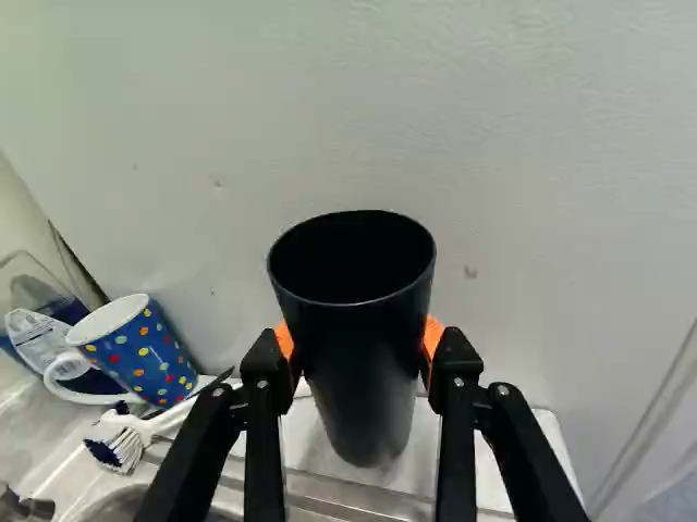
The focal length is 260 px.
what is distance of the spot at pixel (296,489) to the camera
0.240 metres
what is distance of the tall black tapering cup near (355,404) to the camera
0.129 metres
what is distance of the white-handled brush near (122,443) to the camera
0.274 metres
what is distance of the spot at pixel (361,75) to the camera
0.157 metres
what is distance of the spot at pixel (183,115) to the camera
0.198 metres
what is distance of the spot at pixel (587,423) to the camera
0.253 metres
Could you check which is nearer to the camera, the spot at pixel (139,85) or the spot at pixel (188,501)?
the spot at pixel (188,501)
